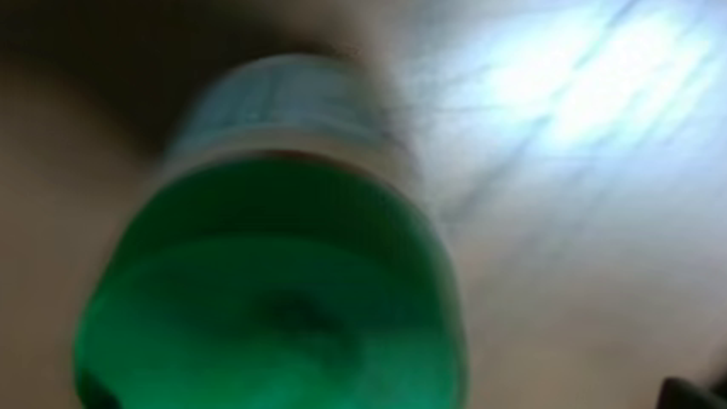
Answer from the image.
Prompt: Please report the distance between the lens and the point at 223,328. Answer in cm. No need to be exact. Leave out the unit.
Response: 8

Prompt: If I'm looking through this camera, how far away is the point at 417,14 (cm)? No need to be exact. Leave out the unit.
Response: 14

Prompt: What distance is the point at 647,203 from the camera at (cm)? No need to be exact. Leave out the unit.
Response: 18

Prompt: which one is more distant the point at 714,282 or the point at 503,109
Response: point at 714,282

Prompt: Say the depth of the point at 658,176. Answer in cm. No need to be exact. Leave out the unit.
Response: 17

